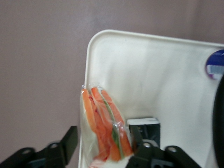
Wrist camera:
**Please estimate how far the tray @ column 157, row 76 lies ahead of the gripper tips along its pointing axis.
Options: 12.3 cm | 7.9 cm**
7.9 cm

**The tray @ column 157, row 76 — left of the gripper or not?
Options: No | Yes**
No

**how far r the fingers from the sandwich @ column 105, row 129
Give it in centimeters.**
0.2 cm

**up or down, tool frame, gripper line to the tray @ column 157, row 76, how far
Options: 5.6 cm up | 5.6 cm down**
5.6 cm up

